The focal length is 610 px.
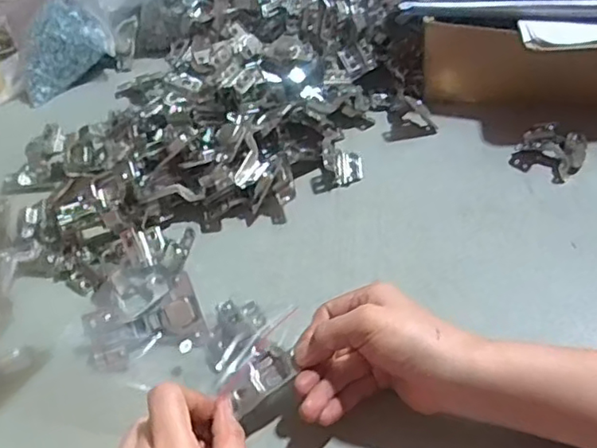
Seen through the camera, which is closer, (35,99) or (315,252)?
(315,252)

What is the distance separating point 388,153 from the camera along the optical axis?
639mm

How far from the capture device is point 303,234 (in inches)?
23.00

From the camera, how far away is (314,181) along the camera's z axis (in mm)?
628

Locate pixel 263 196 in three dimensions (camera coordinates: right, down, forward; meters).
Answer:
(-0.032, -0.026, 0.589)

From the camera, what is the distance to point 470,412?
38.7 cm

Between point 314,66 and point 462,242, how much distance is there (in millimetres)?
268

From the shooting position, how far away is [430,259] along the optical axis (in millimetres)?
538

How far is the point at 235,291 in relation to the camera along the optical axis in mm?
539

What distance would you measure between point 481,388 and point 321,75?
0.419 meters

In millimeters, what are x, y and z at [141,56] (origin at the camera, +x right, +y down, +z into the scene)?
(-209, -225, 849)

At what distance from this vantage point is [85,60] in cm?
80.7

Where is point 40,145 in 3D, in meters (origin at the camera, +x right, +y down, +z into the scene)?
(-0.288, -0.089, 0.722)

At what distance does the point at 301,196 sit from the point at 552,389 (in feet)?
1.066

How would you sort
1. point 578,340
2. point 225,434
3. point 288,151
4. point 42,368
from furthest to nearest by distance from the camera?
point 288,151 → point 42,368 → point 578,340 → point 225,434

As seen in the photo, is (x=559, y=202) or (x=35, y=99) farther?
(x=35, y=99)

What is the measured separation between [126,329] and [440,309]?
0.258 metres

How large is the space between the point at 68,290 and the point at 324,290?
8.89 inches

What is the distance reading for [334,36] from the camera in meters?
0.697

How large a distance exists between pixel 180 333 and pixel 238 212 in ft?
0.494

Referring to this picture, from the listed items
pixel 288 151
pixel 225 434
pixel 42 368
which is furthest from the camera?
pixel 288 151

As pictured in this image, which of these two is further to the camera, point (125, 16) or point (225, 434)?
point (125, 16)

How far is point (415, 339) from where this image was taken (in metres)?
0.384
